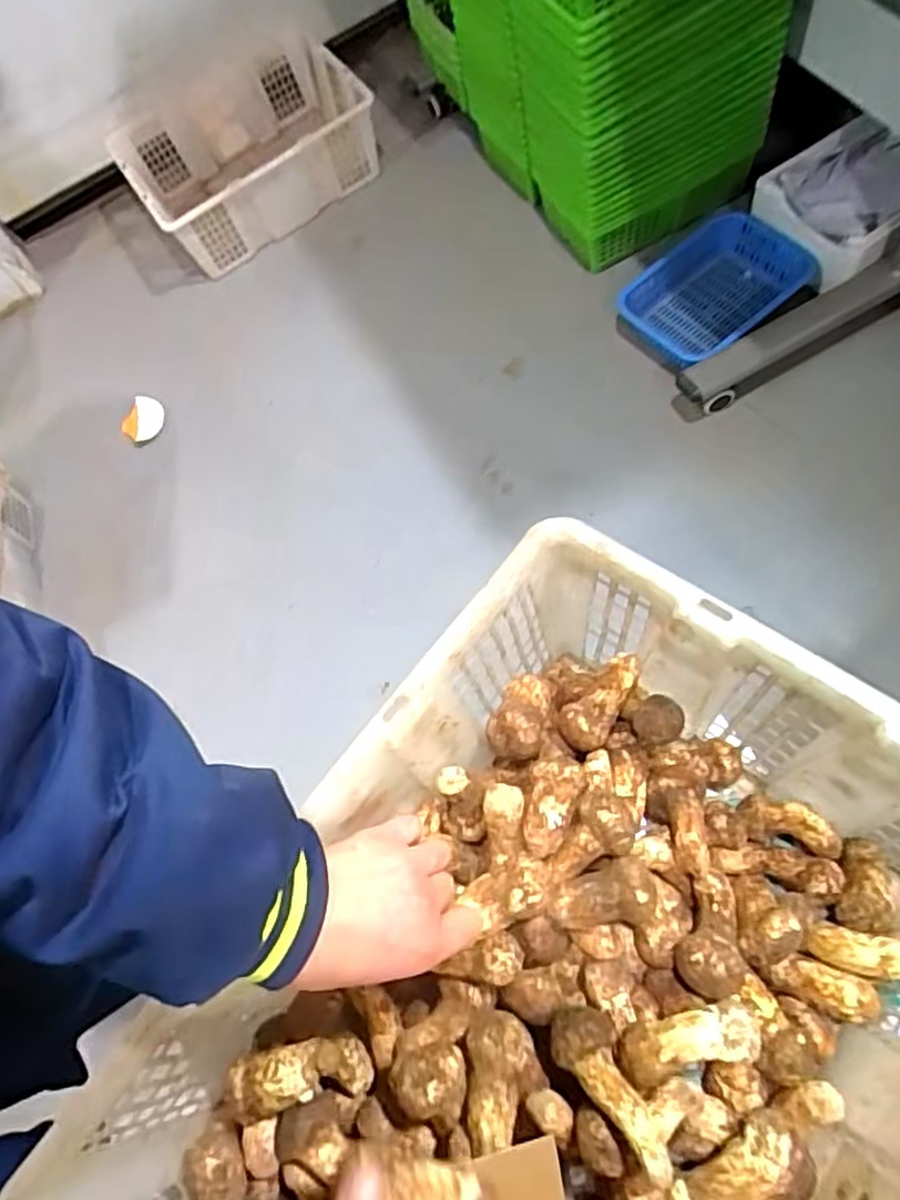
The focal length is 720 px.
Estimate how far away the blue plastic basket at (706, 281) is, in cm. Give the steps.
Edge pixels: (627, 340), (786, 236)
Actual size ~ 31.3 cm
Size in the image = sqrt((786 - 627)**2 + (340 - 236)**2) = 190 px
Distance = focal length * actual size / size in the image = 720 * 31.3 / 190 = 118.6 cm
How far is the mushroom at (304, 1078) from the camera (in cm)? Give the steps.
Edge pixels: (220, 1102), (372, 1063)
Actual size ~ 9.6 cm
Size in the image = sqrt((372 - 220)**2 + (1102 - 1063)**2) = 157 px
Distance = focal length * actual size / size in the image = 720 * 9.6 / 157 = 44.0 cm
